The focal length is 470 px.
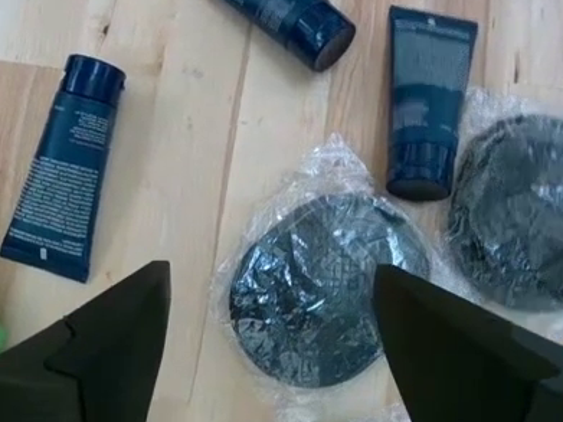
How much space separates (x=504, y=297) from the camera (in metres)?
0.228

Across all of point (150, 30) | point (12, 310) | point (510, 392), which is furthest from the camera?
point (150, 30)

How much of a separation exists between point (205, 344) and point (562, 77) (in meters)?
0.225

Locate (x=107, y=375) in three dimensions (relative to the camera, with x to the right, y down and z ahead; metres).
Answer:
(-0.025, 0.024, 0.066)

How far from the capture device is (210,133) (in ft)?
0.769

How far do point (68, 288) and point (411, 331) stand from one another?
179mm

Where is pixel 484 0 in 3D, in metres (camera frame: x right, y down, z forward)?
(0.107, -0.112, 0.259)

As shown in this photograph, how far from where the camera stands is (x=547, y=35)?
25.9cm

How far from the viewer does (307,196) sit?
0.228m

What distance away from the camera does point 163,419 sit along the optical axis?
0.211 m

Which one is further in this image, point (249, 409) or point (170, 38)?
point (170, 38)

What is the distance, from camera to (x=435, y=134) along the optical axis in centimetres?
21.7

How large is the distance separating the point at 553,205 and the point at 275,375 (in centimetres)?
15.1

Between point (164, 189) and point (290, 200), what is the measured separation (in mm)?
62

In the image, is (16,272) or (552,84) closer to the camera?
(16,272)

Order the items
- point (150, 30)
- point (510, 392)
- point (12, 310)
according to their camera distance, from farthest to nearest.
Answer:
point (150, 30), point (12, 310), point (510, 392)

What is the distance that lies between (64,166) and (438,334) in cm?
18.0

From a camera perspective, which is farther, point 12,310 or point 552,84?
point 552,84

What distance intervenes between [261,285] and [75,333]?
15.0 centimetres

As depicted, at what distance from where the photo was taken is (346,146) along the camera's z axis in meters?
0.236

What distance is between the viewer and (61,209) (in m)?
0.206

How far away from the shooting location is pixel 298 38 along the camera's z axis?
0.727ft

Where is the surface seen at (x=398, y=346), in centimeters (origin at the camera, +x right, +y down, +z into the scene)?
(2.3, 2.7, 9.6)
